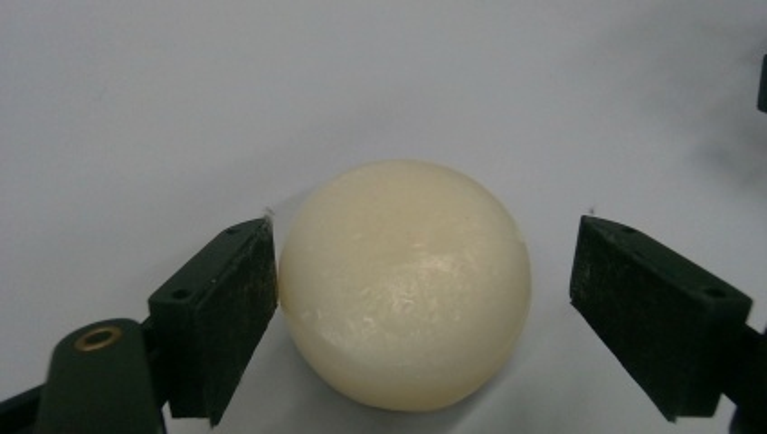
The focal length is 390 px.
In reality, the cream-white round soap ball is 6.3cm wide.
